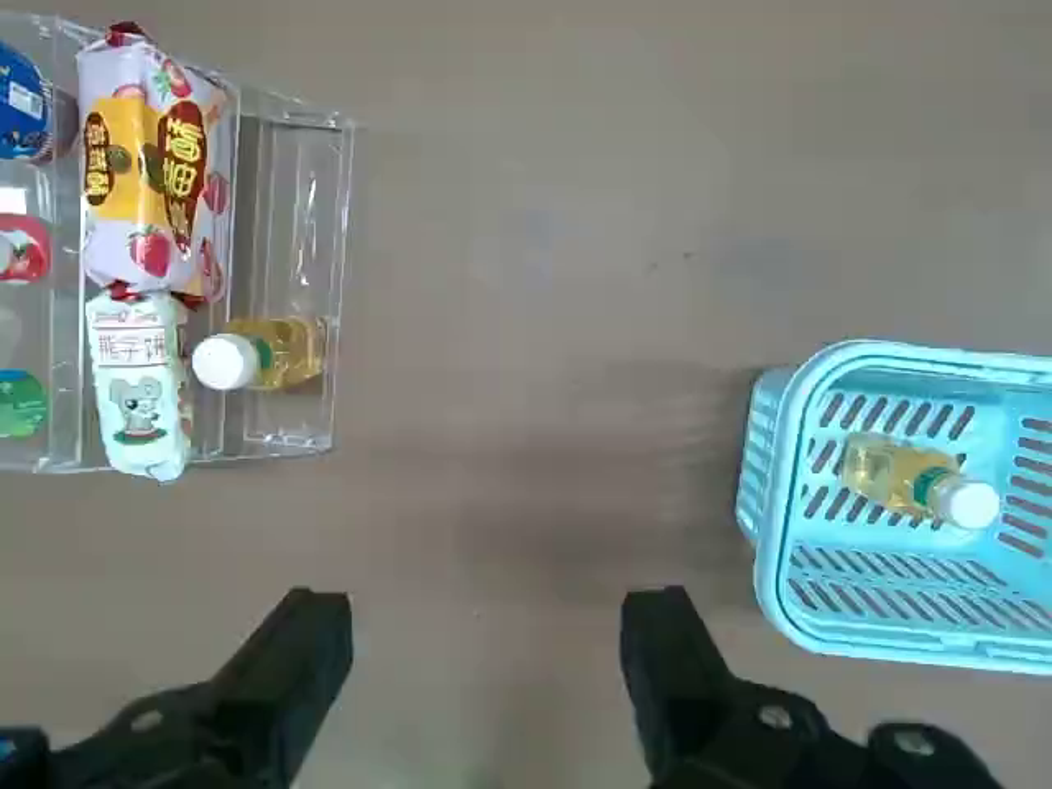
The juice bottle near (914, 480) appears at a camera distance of 52.0 centimetres.
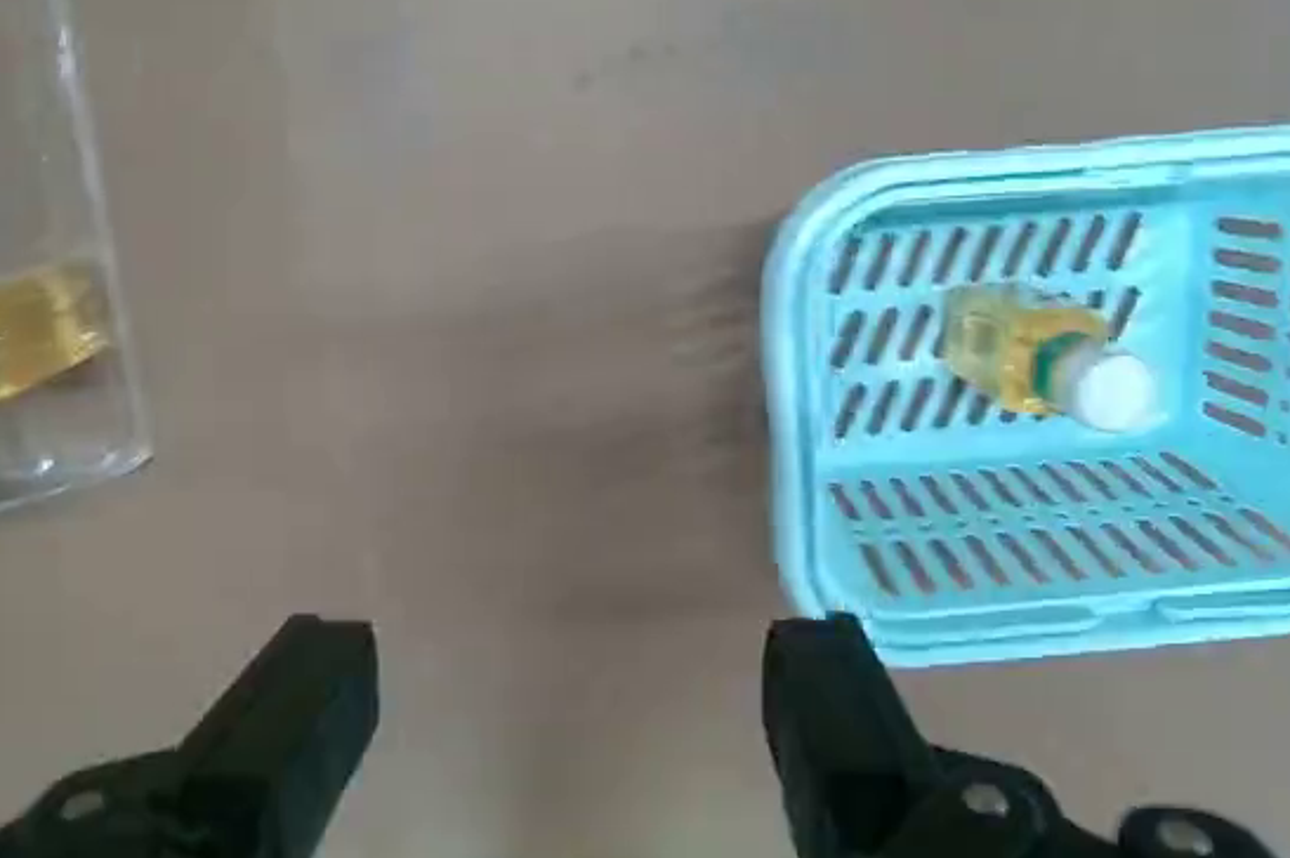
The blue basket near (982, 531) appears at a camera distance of 50.3 centimetres.
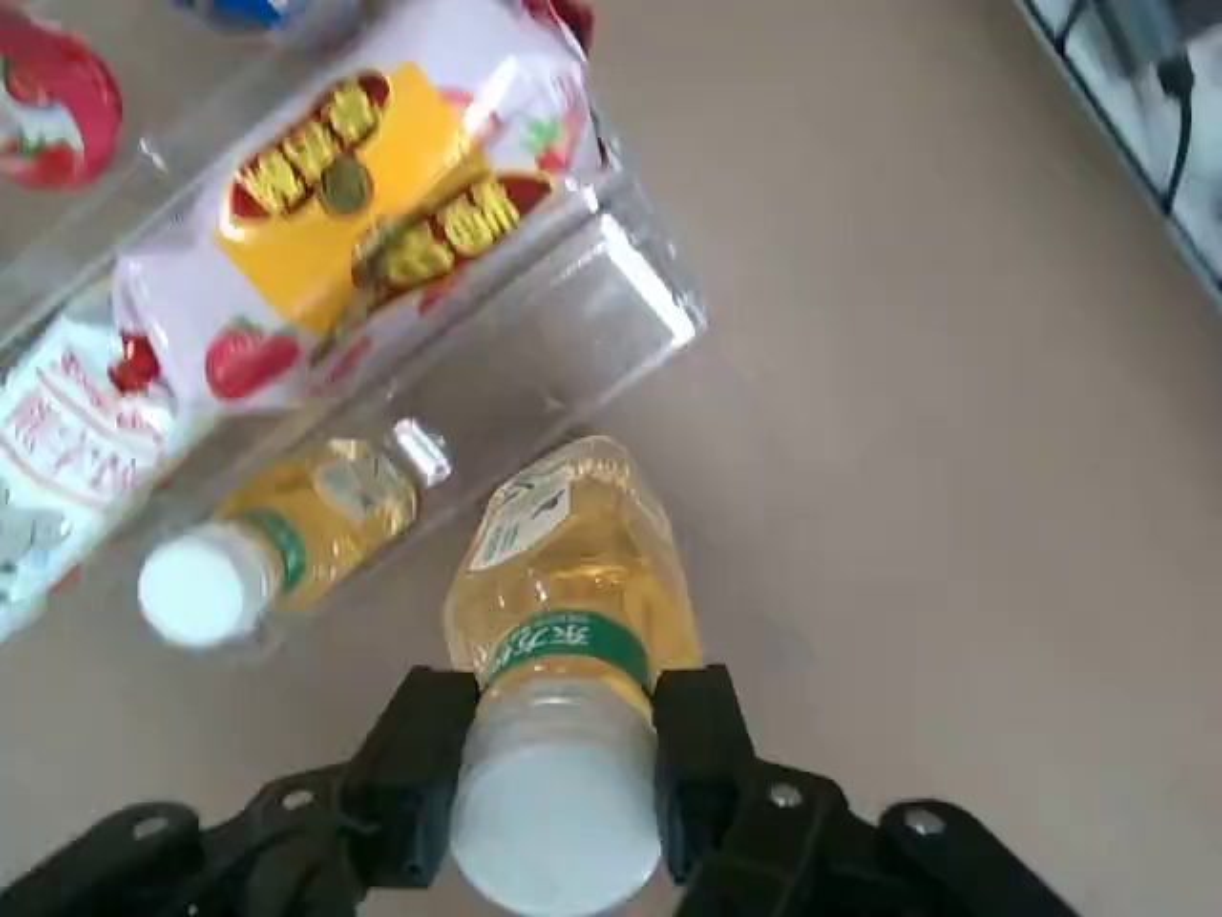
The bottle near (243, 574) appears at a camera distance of 25.9 centimetres.
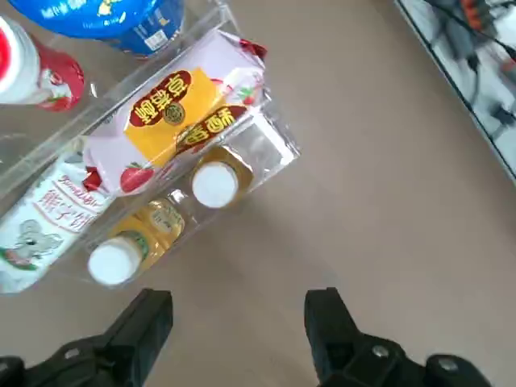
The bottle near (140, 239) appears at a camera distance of 31.7 centimetres.
